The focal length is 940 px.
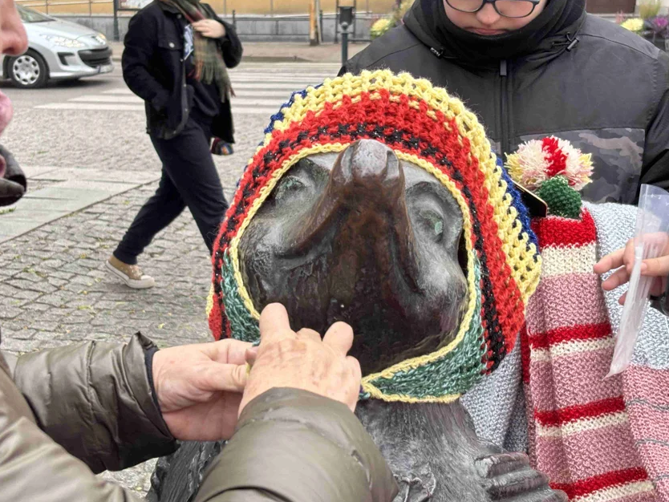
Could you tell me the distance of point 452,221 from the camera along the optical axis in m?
1.64

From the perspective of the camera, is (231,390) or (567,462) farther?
(567,462)

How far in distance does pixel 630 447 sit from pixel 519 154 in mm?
675

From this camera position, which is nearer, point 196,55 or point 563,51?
point 563,51

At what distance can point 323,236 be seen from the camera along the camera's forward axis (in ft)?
4.60

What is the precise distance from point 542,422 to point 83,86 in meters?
16.1

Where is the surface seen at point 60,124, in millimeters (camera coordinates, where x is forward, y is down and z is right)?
(12643, -1699, -3684)

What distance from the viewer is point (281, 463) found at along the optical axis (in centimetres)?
113

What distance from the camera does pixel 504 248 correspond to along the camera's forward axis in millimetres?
1727

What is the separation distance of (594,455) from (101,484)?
1.20 m

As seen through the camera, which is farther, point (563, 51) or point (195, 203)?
point (195, 203)

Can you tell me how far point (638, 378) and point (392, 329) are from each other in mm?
772

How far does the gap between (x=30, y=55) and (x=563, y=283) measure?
1579 centimetres

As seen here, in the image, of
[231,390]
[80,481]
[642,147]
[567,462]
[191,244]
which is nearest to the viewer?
[80,481]

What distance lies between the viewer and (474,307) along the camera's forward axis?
1.60 m

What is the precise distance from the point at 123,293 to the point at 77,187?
3.08 meters

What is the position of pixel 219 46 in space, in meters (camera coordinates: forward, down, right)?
(5.82, -1.27, -0.71)

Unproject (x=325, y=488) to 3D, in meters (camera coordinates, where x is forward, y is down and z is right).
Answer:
(1.13, 0.28, -0.01)

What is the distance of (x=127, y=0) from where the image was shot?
52.5 ft

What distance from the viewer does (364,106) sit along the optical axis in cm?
171

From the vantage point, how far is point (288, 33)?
26450 mm

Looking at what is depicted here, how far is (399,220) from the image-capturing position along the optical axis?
1.38m

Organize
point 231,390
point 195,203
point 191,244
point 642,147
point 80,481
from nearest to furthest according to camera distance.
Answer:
1. point 80,481
2. point 231,390
3. point 642,147
4. point 195,203
5. point 191,244
